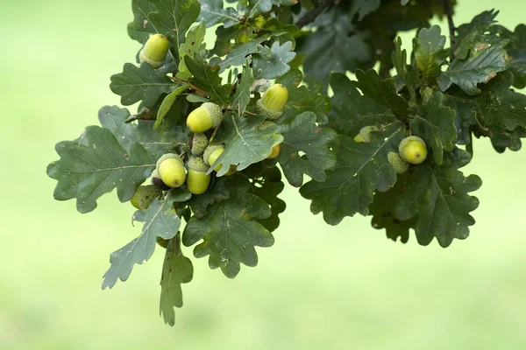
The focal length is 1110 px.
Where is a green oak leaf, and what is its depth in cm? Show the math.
Location: (98, 168)
Endpoints: (48, 175), (154, 160)
Apparent size = sqrt((154 - 48)**2 + (175 - 160)**2) = 107 px
True size ~ 7.9 cm
Depth = focal length * true size / apparent size = 1110 * 7.9 / 107 = 82.0 cm
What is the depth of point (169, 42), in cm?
82.3
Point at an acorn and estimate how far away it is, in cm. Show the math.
Location: (197, 176)
Endpoints: (196, 157), (198, 193)
Apparent size = sqrt((198 - 196)**2 + (193 - 157)**2) = 36 px
True size ~ 2.5 cm
Depth = focal length * true size / apparent size = 1110 * 2.5 / 36 = 77.1 cm
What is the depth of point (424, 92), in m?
0.869
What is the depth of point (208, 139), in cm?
78.5
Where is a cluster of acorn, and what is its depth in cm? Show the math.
Location: (200, 141)
Endpoints: (145, 207), (272, 85)
Apparent size = sqrt((272 - 145)**2 + (207 - 85)**2) = 176 px
True size ~ 12.3 cm
Depth = focal length * true size / apparent size = 1110 * 12.3 / 176 = 77.6 cm
